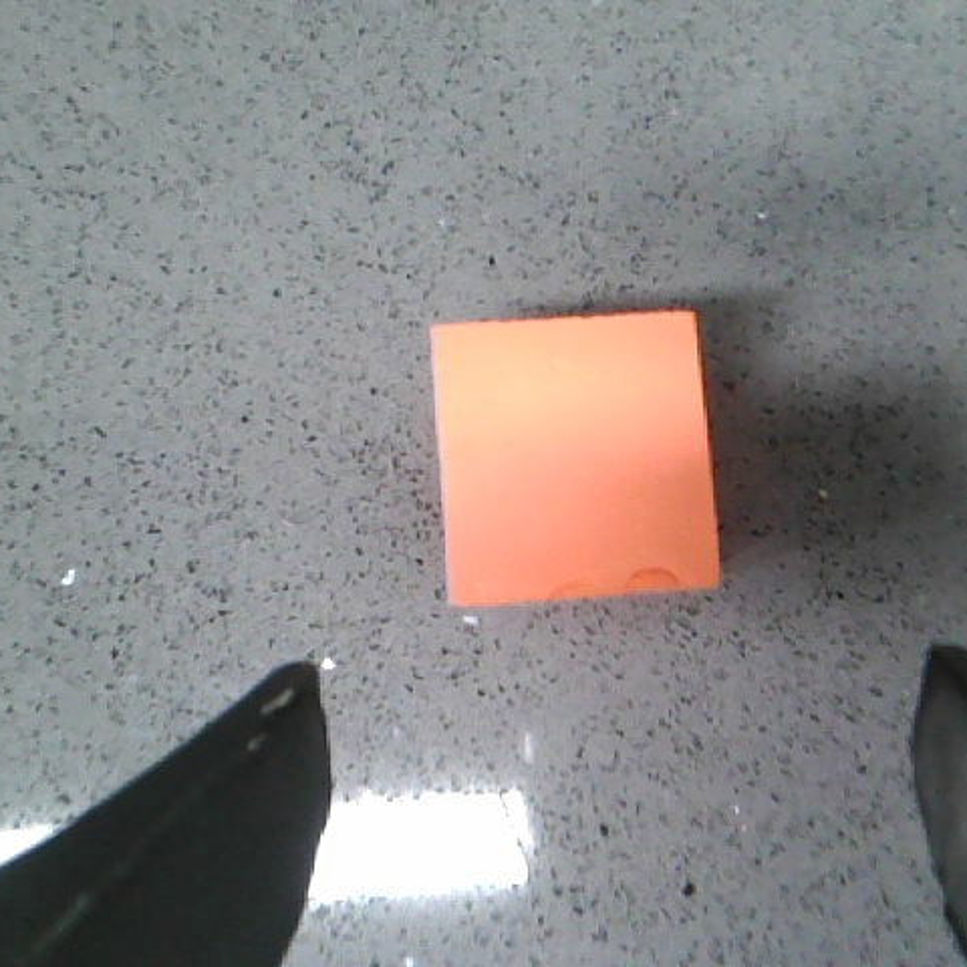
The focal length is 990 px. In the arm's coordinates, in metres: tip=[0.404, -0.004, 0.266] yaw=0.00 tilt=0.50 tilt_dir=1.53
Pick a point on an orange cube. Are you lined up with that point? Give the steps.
Orange cube: at (575, 454)
Spot straight below the gripper: (631, 658)
Gap right in the image ≈ -0.012 m
Gap up in the image ≈ 0.048 m
Image right, in the arm's axes = (cos(yaw), sin(yaw)) = (cos(0.00), sin(0.00)) = (1.000, 0.000)
Image up, in the arm's axes = (-sin(yaw), cos(yaw)) = (0.000, 1.000)
Move = gap right × image right + gap up × image up = -0.012 × (1.000, 0.000) + 0.048 × (0.000, 1.000) = (-0.012, 0.048) m
Goal = tip + move = (0.404, -0.004) + (-0.012, 0.048) = (0.392, 0.044) m
Length of the move = √((-0.012)² + 0.048²) = 0.049 m
Lined up (within 0.02 m)? 0.049 ≥ 0.02, so no
